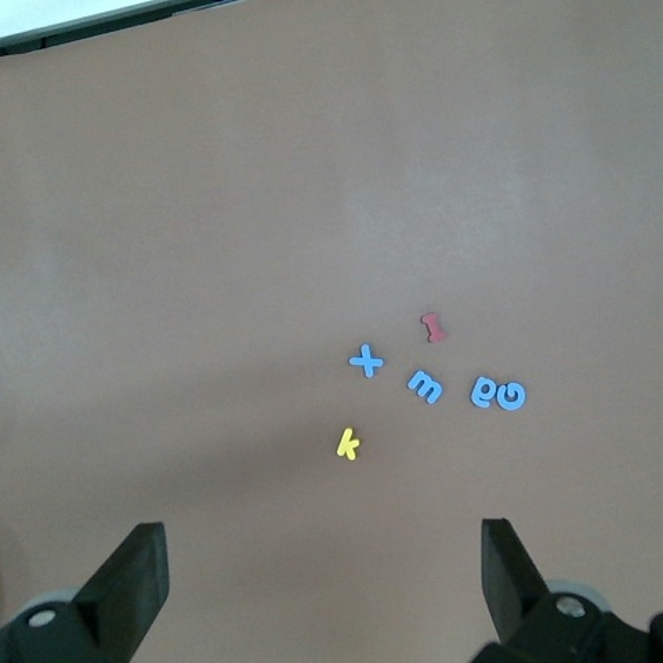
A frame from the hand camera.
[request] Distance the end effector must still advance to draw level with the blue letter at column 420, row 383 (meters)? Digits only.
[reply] 0.436
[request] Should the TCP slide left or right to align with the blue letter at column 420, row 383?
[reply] right
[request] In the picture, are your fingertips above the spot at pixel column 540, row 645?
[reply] yes
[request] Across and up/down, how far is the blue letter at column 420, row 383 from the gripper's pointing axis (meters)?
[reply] 0.082 right, then 0.047 down
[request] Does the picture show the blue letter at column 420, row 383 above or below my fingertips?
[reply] above
